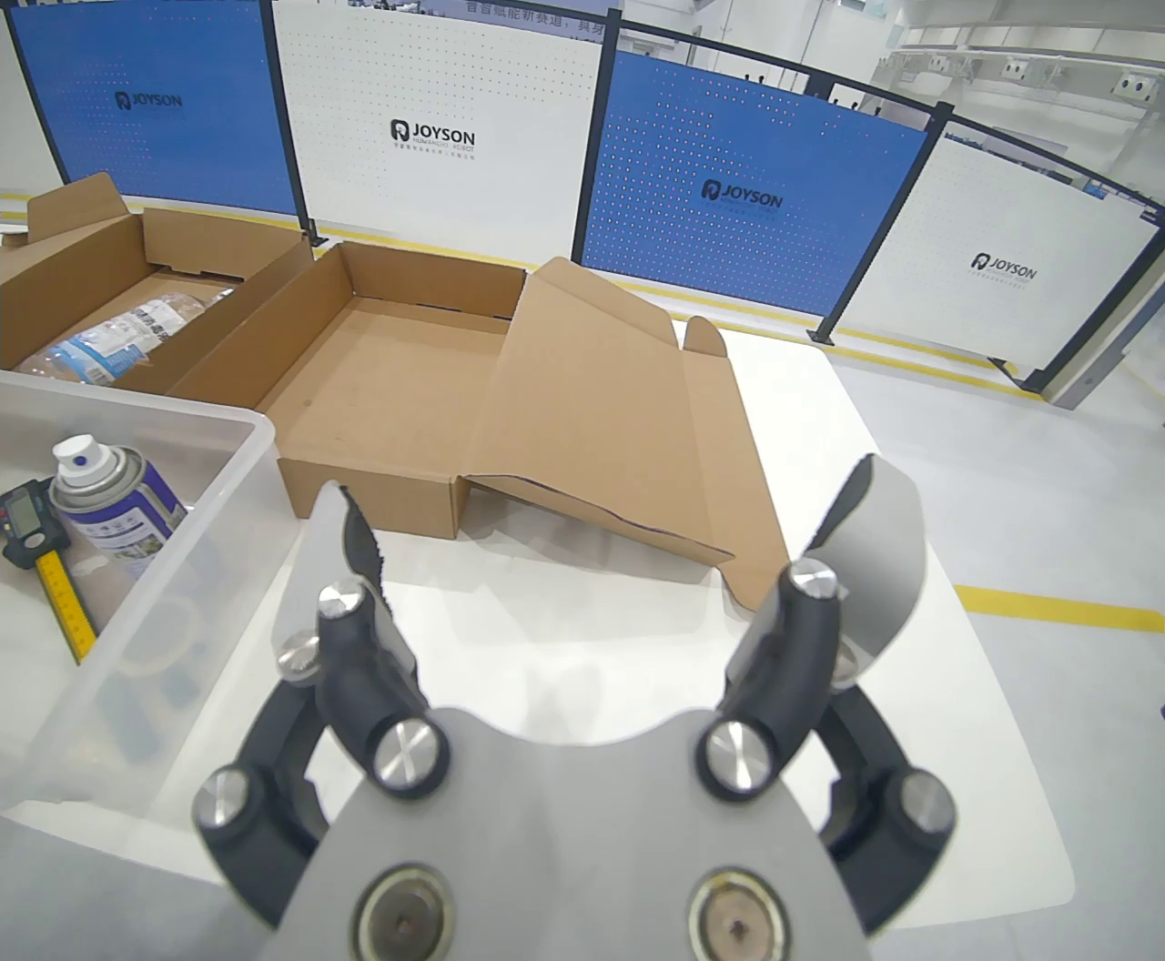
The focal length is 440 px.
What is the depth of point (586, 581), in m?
0.314
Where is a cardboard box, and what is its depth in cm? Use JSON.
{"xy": [394, 379], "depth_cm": 42.8}
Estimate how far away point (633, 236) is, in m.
2.301
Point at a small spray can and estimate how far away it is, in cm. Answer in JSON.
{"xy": [111, 491], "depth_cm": 19.4}
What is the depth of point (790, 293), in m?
2.433
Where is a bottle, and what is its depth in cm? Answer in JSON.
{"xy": [106, 361], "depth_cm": 30.8}
